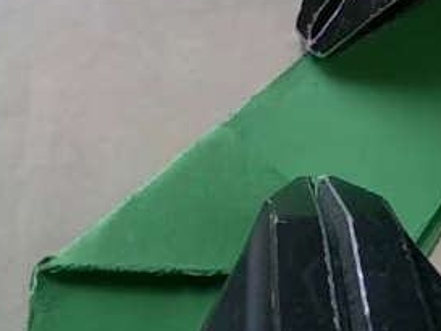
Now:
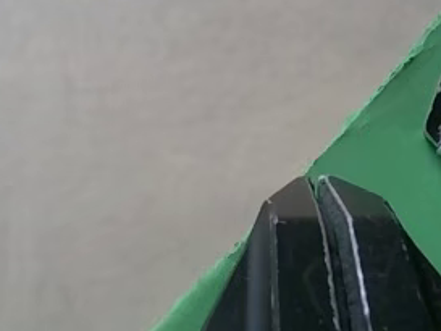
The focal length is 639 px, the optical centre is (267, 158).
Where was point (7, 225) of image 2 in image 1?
[27, 91]
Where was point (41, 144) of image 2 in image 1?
[59, 26]
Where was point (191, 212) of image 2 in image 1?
[191, 88]
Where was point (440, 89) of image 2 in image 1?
moved
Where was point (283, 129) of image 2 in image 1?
[278, 24]
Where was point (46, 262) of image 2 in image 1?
[61, 122]
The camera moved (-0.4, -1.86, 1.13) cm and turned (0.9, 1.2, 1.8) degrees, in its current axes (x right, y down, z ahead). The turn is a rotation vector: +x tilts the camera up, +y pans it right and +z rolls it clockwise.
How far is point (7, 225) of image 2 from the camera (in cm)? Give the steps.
Match in image 1: (27, 91)
Lens distortion: small
Corrected for the turn = (27, 91) rotated by (-0.9, -1.2, -1.8) degrees = (10, 108)
Parallax in y = 108 − 225 = -117 px
Pixels from centre = 108 − 158 = -50 px
Depth = (focal length × move down − pixels from centre × move ahead) / parallax = (639 × (-1.86) − (-50) × 1.13) / (-117) = (-1188.54 − (-56.5)) / (-117) = -1132.04 / (-117) = 9.7 cm
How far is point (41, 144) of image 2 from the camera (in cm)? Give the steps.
Match in image 1: (59, 26)
Lens distortion: small
Corrected for the turn = (59, 26) rotated by (-0.9, -1.2, -1.8) degrees = (41, 42)
Parallax in y = 42 − 144 = -102 px
Pixels from centre = 42 − 158 = -116 px
Depth = (focal length × move down − pixels from centre × move ahead) / parallax = (639 × (-1.86) − (-116) × 1.13) / (-102) = (-1188.54 − (-131.08)) / (-102) = -1057.46 / (-102) = 10.4 cm
